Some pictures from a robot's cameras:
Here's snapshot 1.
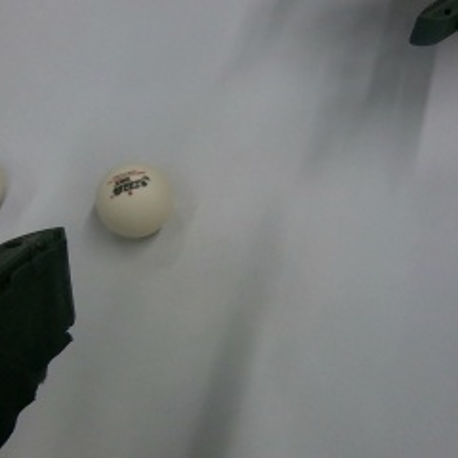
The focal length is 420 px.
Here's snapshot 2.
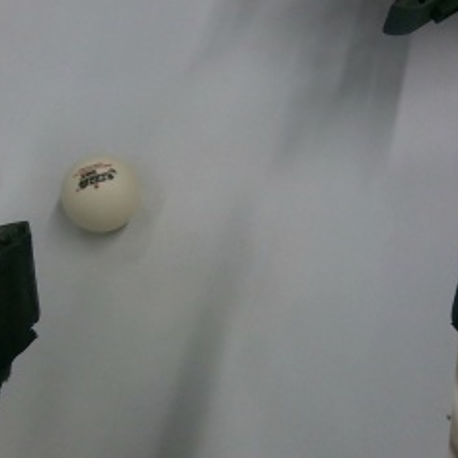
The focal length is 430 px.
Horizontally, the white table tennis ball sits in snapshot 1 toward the left.
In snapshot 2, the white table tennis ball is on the left.
